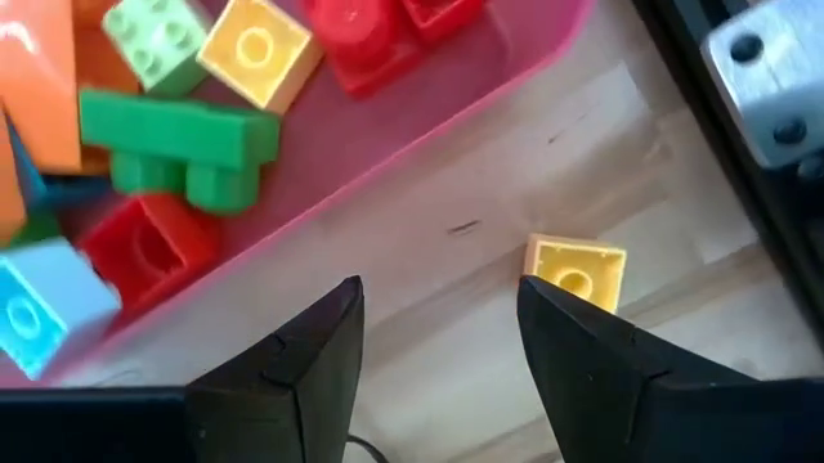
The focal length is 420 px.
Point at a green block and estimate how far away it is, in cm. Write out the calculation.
Position in the image: (178, 130)
Edge pixels: (173, 160), (181, 101)
Size in pixels = √((181 - 173)² + (160 - 101)²) = 60 px
Actual size ≈ 2.1 cm
Depth = focal length · actual size / size in pixels = 420 · 2.1 / 60 = 14.7 cm
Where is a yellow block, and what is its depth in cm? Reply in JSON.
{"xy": [262, 53], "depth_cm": 15.0}
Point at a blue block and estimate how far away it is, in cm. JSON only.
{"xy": [58, 301], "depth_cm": 13.4}
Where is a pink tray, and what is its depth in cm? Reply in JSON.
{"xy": [348, 136], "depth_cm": 17.4}
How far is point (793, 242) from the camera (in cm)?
14.8
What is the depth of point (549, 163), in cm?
16.7
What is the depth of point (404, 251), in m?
0.18
